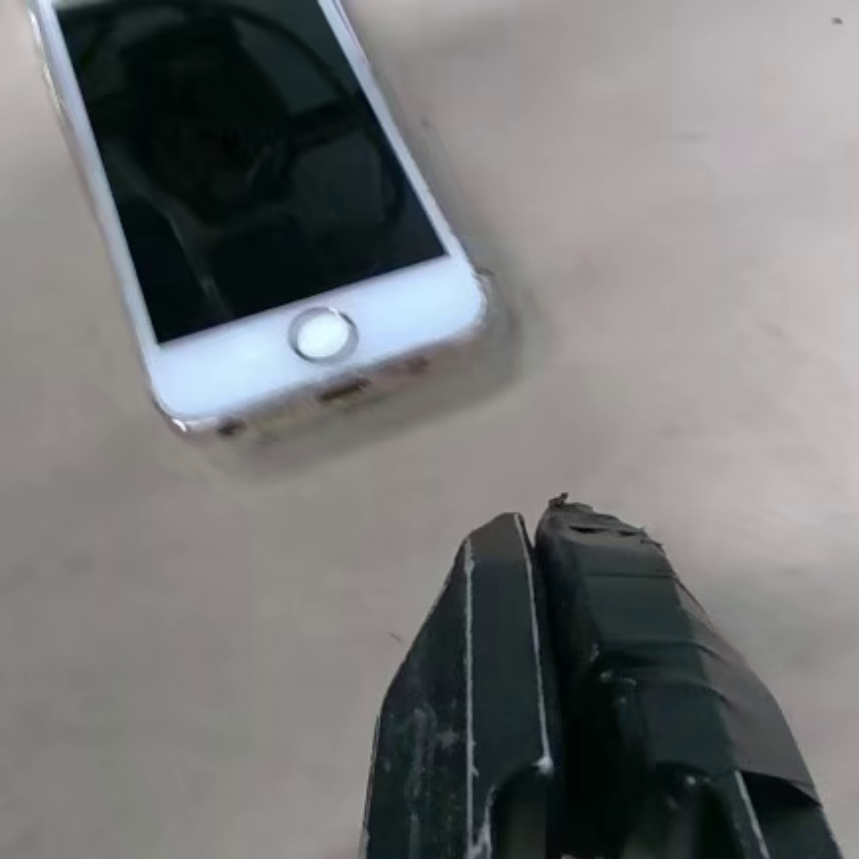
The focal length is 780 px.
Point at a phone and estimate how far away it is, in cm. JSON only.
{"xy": [298, 280], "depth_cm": 13.3}
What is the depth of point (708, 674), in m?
0.063
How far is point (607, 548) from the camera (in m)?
0.078
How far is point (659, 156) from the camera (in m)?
0.154
